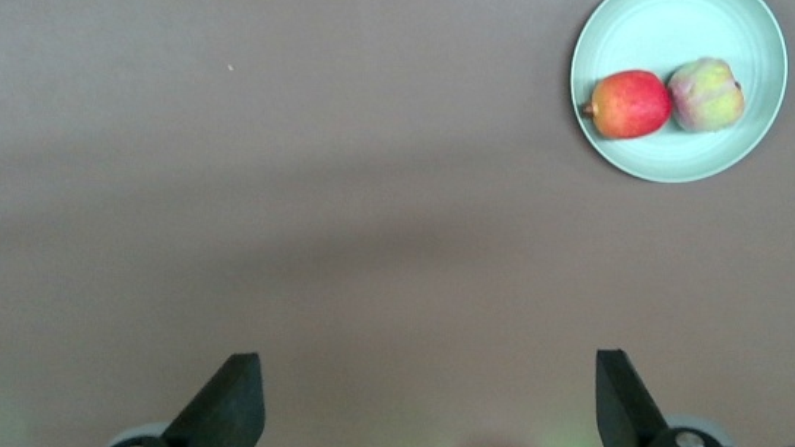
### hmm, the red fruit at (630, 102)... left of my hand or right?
right

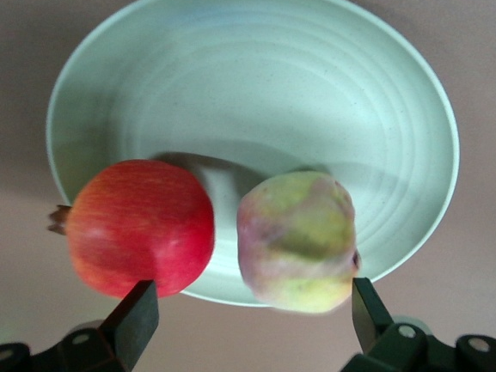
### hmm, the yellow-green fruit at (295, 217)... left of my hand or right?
right

